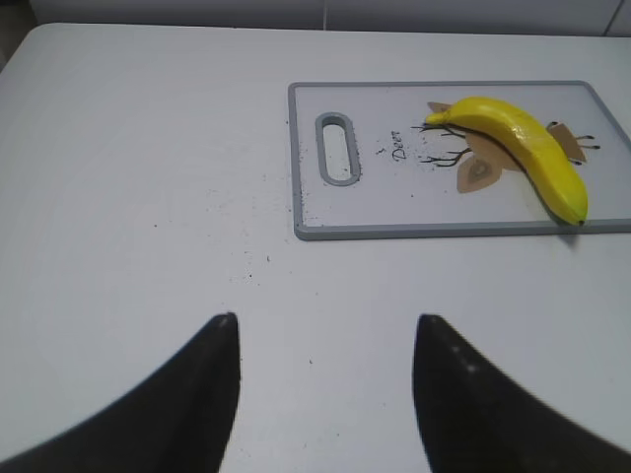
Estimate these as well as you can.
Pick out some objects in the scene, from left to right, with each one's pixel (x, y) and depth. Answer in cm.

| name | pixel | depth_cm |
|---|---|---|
| gray cutting board | [393, 193] | 46.1 |
| yellow banana | [544, 161] | 45.4 |

